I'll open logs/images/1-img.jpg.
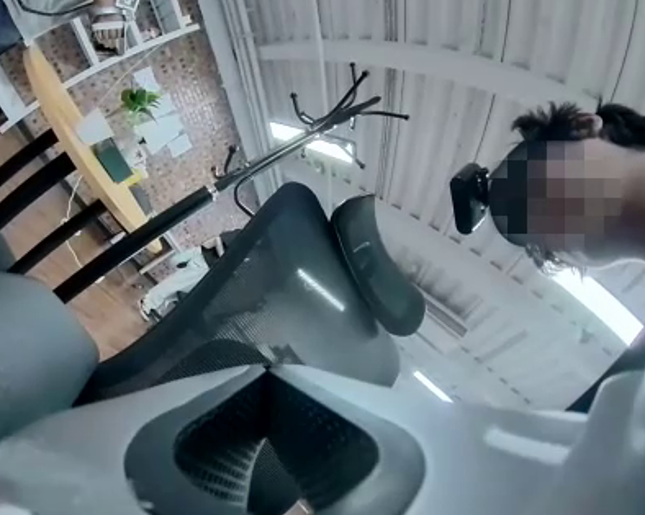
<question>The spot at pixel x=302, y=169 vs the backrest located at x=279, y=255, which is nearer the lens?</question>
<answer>The backrest located at x=279, y=255.</answer>
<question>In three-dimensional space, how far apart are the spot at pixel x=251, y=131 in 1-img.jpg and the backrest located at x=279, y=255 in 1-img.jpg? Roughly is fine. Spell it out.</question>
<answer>Three hundred sixteen centimetres.</answer>
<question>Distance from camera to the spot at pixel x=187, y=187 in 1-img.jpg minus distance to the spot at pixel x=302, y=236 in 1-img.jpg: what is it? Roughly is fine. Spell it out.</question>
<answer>Two hundred thirty-three centimetres.</answer>
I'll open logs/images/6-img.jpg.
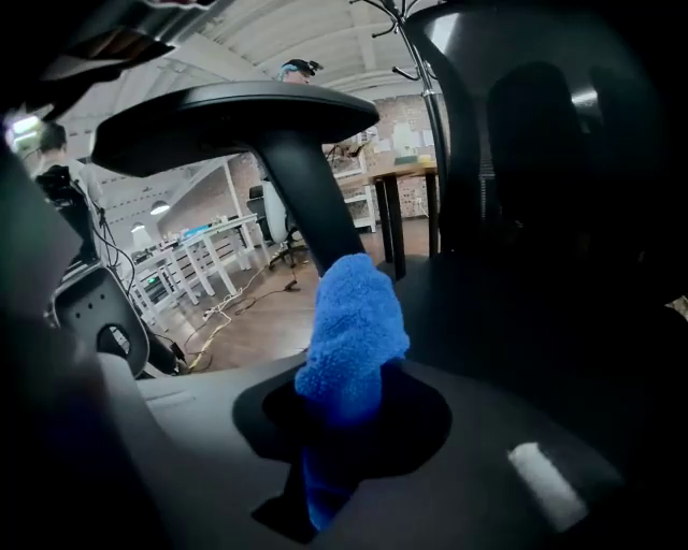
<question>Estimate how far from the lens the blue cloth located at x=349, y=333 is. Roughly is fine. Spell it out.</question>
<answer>Seven centimetres.</answer>
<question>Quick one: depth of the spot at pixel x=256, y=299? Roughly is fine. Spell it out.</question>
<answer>One hundred thirty-four centimetres.</answer>
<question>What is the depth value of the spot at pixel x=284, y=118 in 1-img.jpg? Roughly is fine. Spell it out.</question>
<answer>Two hundred eighty-two centimetres.</answer>
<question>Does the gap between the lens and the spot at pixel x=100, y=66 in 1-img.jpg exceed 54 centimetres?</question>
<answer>Yes.</answer>
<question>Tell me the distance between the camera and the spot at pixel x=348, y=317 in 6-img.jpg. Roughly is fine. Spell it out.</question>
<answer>Eight centimetres.</answer>
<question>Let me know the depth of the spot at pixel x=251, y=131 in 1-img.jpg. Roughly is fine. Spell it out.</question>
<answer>Two hundred ninety-three centimetres.</answer>
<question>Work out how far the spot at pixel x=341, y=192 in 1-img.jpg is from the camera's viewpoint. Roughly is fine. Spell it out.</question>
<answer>Three hundred centimetres.</answer>
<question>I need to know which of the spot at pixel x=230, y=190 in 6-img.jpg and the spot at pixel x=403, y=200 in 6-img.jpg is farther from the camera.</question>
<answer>The spot at pixel x=230, y=190 in 6-img.jpg.</answer>
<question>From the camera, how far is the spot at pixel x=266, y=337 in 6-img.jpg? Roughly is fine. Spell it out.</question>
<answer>Eighty-nine centimetres.</answer>
